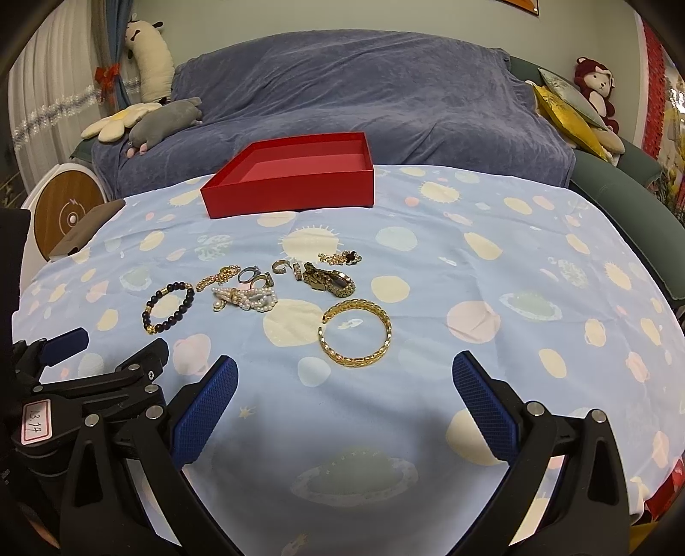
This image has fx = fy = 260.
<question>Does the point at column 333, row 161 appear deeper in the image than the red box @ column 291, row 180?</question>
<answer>yes</answer>
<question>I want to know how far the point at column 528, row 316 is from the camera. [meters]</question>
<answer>0.197 m</answer>
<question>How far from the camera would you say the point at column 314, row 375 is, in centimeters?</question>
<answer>17.5 cm</answer>
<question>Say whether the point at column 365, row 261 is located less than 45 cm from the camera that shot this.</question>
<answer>yes</answer>
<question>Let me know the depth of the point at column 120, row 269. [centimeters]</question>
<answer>27.3 cm</answer>
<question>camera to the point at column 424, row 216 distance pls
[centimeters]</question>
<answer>31.8 cm</answer>
